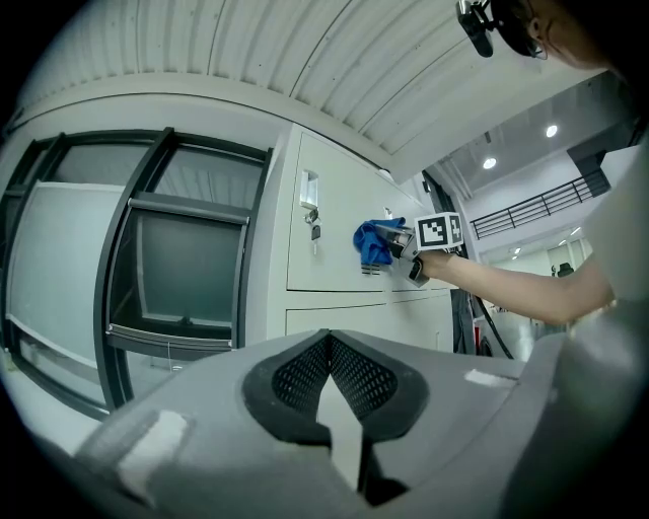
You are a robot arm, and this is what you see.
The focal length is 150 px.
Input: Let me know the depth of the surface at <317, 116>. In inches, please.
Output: 40.5 in
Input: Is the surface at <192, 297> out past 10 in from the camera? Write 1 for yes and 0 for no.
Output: 1
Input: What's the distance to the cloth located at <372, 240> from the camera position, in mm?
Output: 356 mm
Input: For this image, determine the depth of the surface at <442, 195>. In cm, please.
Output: 410.8 cm
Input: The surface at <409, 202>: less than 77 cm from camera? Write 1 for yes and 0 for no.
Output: 1
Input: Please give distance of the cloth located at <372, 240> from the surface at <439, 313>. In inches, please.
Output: 20.0 in
